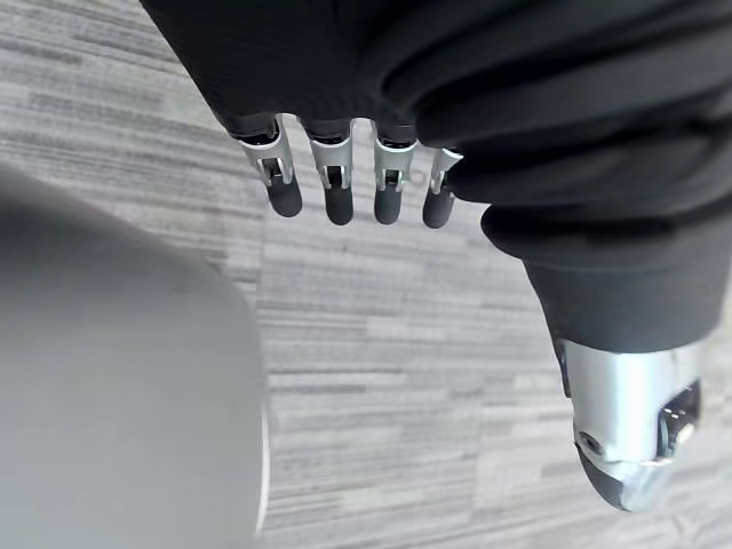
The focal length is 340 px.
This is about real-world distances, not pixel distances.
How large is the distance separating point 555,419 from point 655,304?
2.815 ft

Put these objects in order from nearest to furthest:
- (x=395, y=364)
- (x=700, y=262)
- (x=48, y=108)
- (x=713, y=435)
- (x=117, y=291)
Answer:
(x=700, y=262)
(x=117, y=291)
(x=48, y=108)
(x=395, y=364)
(x=713, y=435)

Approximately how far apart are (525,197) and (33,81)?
0.587 metres

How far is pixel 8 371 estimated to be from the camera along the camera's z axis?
0.434ft

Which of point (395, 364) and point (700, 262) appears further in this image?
point (395, 364)

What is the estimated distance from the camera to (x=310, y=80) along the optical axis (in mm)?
75

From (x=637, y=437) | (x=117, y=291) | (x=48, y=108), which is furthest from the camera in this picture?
(x=48, y=108)

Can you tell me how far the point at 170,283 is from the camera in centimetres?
20.6

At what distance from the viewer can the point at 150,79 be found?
445 mm

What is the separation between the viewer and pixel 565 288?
0.084 m

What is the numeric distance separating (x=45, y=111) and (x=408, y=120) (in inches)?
21.13

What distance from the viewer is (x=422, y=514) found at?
0.655 m

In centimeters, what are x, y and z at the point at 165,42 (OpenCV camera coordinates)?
(-27.6, -31.8, 45.2)

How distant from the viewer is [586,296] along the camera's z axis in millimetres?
81

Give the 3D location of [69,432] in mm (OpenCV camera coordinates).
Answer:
(-130, 63, 145)

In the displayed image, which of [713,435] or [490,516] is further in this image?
[713,435]

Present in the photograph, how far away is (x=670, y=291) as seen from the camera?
0.070 metres

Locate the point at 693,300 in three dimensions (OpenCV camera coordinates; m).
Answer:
(0.067, 0.003, 0.072)

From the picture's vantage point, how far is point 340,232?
0.563m

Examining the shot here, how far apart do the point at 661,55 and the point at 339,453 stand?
62.8cm

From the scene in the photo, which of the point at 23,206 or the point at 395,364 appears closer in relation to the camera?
the point at 23,206

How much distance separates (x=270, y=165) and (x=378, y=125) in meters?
0.054
